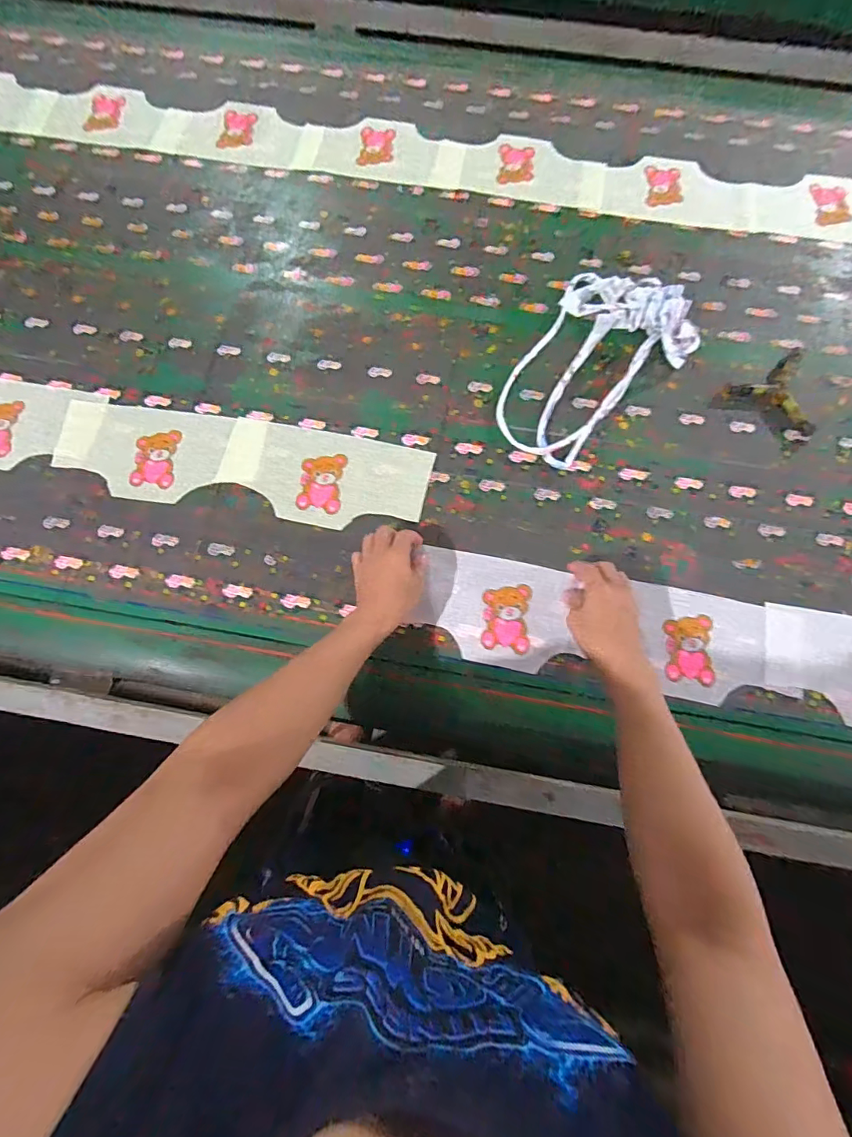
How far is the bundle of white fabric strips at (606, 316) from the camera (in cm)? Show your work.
Endpoints: (508, 444), (684, 287)
Real span ≈ 34.0 cm
Apparent span = √((684 − 508)² + (444 − 287)²) = 236 px
Focal length ≈ 470 px
Distance = focal length × real span ÷ apparent span = 470 × 34.0 ÷ 236 = 67.7 cm
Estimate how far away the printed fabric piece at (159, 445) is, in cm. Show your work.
Endpoints: (56, 442), (259, 468)
Real span ≈ 29.2 cm
Apparent span = √((259 − 56)² + (468 − 442)²) = 205 px
Distance = focal length × real span ÷ apparent span = 470 × 29.2 ÷ 205 = 66.9 cm
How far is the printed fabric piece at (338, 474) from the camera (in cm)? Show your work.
Endpoints: (220, 461), (425, 498)
Real span ≈ 29.0 cm
Apparent span = √((425 − 220)² + (498 − 461)²) = 208 px
Distance = focal length × real span ÷ apparent span = 470 × 29.0 ÷ 208 = 65.5 cm
